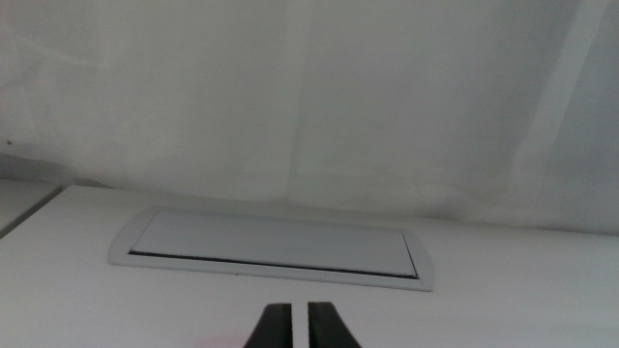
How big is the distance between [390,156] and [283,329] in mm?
472

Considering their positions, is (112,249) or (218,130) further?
(218,130)

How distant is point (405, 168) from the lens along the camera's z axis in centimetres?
55.0

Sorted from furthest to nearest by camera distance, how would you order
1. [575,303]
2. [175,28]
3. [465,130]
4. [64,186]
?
[64,186] → [465,130] → [175,28] → [575,303]

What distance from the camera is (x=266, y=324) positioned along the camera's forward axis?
0.09m

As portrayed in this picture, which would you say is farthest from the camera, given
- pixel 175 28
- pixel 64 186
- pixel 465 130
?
pixel 64 186

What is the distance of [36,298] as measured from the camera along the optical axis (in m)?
0.37

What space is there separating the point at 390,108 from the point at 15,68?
43.9 centimetres

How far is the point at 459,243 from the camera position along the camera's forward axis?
51.5 cm

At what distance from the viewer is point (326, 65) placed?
488mm

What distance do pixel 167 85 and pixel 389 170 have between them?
0.28 meters

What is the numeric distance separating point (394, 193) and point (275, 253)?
18.9 cm

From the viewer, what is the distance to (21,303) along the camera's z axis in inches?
14.23

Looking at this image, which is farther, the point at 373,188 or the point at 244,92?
the point at 373,188

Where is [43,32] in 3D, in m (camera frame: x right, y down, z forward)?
(-0.301, -0.161, 0.488)

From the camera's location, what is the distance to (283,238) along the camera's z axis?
492 millimetres

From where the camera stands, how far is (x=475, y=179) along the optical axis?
21.95 inches

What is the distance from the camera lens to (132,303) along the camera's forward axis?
14.75 inches

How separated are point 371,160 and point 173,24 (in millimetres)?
276

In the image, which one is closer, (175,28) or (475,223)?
(175,28)

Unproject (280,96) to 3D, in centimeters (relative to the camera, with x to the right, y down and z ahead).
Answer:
(-4.0, -9.3, 50.7)

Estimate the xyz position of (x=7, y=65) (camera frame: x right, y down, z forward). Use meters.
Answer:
(-0.357, -0.130, 0.509)

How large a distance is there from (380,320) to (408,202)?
0.22m
